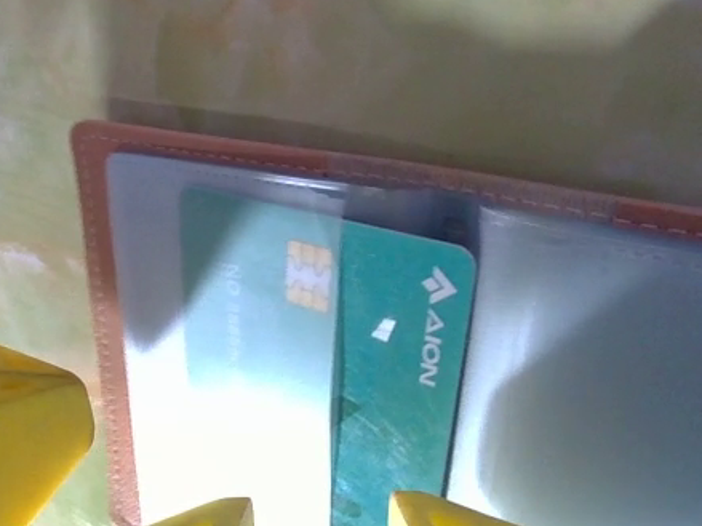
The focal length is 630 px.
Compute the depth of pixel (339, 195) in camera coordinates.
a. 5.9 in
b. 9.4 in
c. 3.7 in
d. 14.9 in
c
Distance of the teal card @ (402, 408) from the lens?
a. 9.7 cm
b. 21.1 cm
a
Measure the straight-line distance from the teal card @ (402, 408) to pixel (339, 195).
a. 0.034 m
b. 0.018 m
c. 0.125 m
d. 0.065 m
a
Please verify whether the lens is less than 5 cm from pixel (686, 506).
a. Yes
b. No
b
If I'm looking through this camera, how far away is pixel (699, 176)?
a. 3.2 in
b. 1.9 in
a
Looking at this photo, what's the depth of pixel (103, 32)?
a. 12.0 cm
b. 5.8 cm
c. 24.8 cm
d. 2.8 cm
a
